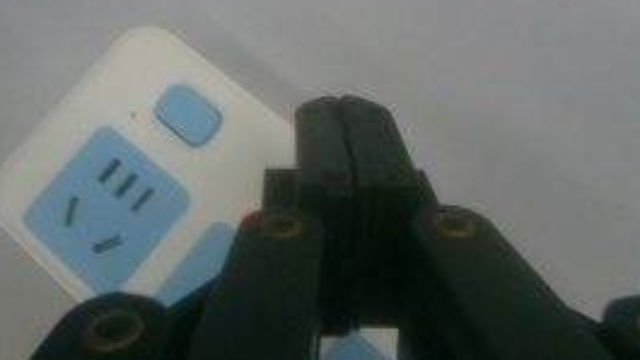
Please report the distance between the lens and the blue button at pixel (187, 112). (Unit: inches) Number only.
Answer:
5.7
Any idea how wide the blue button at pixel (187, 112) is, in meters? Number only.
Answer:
0.017
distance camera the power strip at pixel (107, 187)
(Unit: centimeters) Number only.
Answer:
14.2
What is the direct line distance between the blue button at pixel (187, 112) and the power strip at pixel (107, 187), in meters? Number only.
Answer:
0.029
